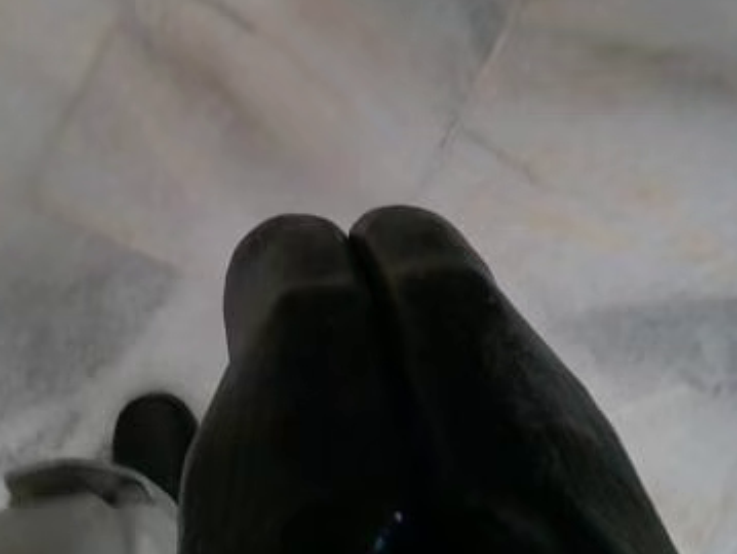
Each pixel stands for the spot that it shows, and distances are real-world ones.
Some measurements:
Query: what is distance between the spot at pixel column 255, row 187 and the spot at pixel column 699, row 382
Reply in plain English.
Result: Estimated: 384 mm.
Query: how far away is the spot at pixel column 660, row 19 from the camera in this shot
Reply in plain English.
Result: 678 mm, roughly.
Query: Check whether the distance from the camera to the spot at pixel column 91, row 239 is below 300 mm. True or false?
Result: false
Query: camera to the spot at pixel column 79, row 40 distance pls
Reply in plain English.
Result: That's 622 mm.
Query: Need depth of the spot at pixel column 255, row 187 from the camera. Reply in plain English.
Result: Around 640 mm.
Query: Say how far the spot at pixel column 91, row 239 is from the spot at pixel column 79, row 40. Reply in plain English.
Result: 157 mm
